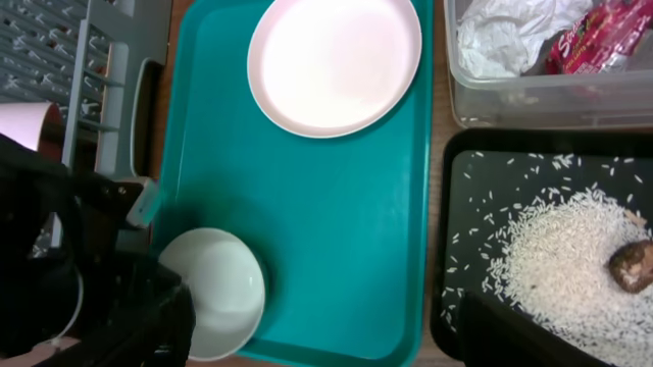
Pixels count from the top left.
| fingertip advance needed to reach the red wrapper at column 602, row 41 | 0.228 m |
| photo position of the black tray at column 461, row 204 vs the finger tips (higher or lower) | higher |
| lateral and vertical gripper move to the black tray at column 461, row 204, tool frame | right 0.126 m / down 0.074 m |
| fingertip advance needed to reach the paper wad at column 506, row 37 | 0.226 m |
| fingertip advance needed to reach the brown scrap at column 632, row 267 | 0.127 m |
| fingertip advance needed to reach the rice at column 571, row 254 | 0.153 m |
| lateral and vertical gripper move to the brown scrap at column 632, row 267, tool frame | right 0.230 m / down 0.089 m |
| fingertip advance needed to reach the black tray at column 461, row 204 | 0.197 m |
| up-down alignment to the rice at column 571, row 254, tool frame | down 0.097 m |
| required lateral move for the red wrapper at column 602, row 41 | right |
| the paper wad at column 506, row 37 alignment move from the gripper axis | right 0.150 m / up 0.068 m |
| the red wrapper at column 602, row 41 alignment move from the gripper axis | right 0.231 m / up 0.064 m |
